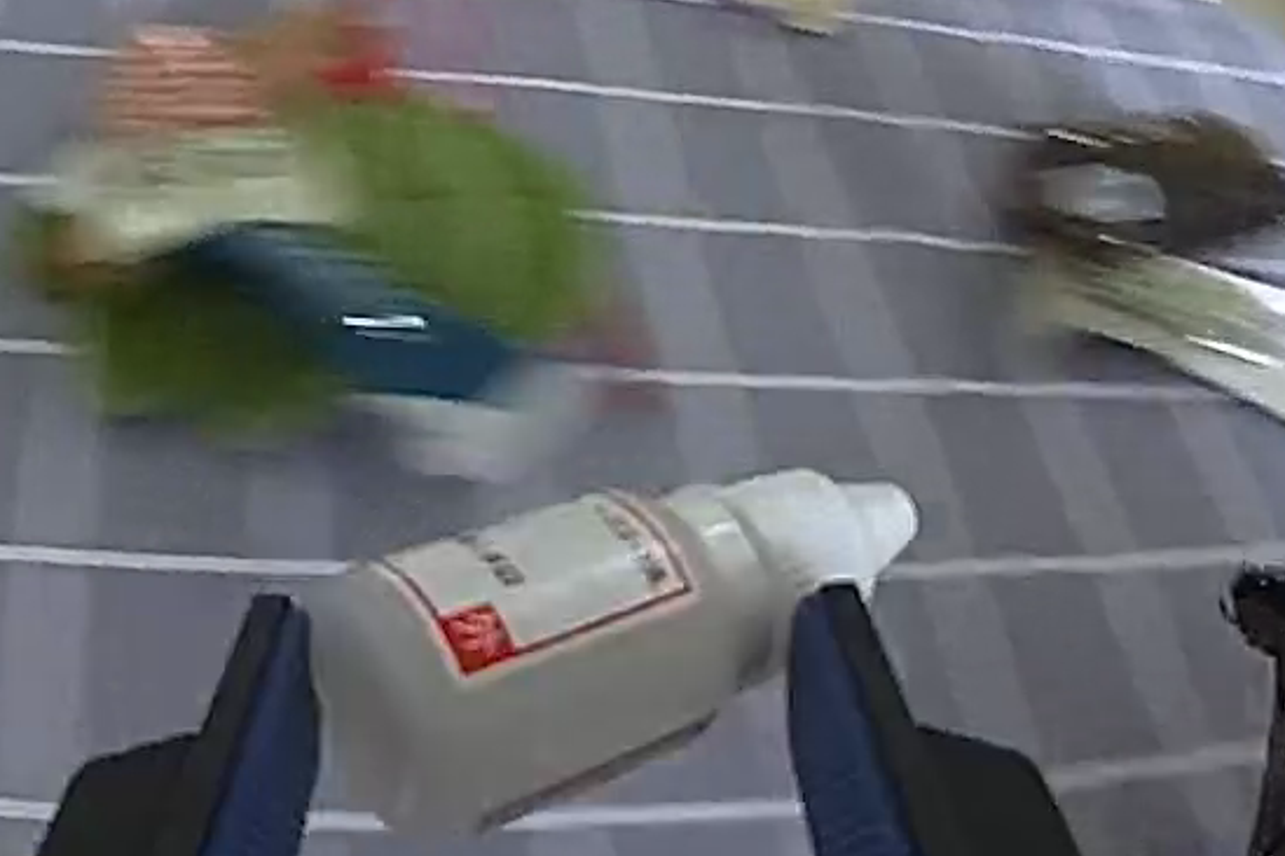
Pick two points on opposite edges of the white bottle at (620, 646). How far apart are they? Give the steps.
True size ≈ 2.5 cm
Opposite edges: (576, 498), (653, 756)
Size in the image = √((653 − 576)² + (756 − 498)²) = 269 px
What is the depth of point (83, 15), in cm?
26.8
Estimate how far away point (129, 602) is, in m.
0.180
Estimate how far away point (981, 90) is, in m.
0.317
